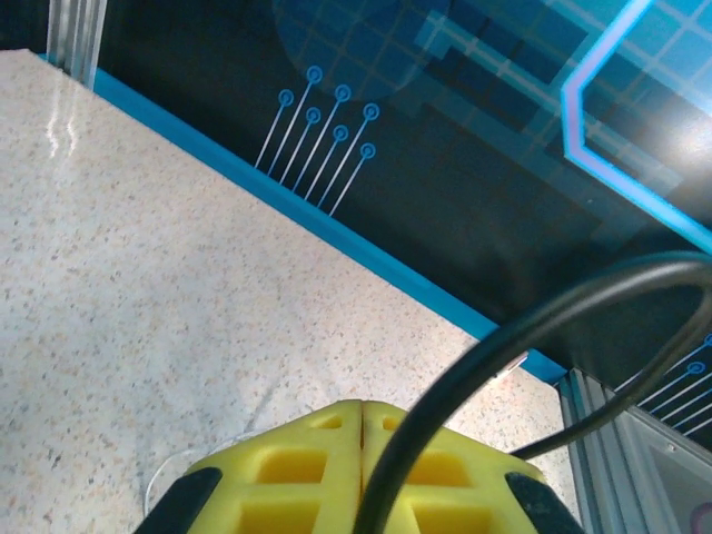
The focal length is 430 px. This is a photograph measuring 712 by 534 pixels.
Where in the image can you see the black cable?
(534, 334)

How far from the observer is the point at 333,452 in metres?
0.069

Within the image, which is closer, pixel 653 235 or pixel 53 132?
pixel 53 132

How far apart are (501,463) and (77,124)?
48.9 centimetres

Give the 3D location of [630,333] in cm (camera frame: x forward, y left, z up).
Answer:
(51.0, -32.6, -7.9)

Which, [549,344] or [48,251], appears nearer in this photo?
[48,251]

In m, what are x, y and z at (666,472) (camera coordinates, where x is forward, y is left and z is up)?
(0.478, -0.347, -0.229)

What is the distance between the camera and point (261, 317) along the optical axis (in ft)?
1.160

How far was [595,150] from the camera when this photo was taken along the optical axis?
16.90 inches

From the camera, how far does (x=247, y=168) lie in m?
0.533

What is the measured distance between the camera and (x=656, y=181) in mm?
428

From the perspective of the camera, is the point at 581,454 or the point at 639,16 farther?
the point at 581,454

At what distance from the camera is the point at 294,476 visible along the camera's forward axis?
72mm

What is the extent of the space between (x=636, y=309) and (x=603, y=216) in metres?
0.126

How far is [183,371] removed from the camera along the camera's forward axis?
0.936 ft

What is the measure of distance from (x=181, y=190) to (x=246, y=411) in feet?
0.783

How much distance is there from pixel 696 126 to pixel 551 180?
0.130m

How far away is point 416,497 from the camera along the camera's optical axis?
0.057m
